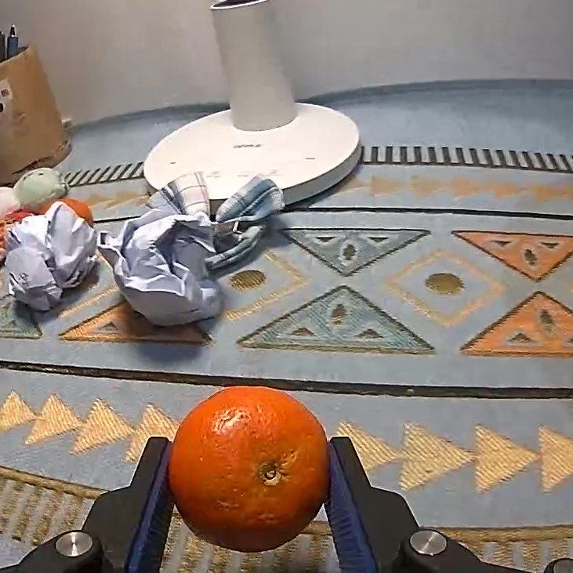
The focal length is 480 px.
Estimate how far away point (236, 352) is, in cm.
21.6
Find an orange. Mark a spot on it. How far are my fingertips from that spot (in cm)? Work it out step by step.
Where the fingertips would meet: at (245, 457), depth ~ 12.9 cm
Orange: at (248, 463), depth ~ 10.1 cm
Ahead = object depth - fingertip depth = 10.1 - 12.9 = -2.8 cm
Right of the fingertips ~ 0.0 cm
Down from the fingertips ~ -0.7 cm
Total distance = sqrt(ahead**2 + right**2 + down**2) = sqrt((-2.8)**2 + 0.0**2 + (-0.7)**2) = 2.9 cm
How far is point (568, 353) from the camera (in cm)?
17.7
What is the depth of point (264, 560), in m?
0.148
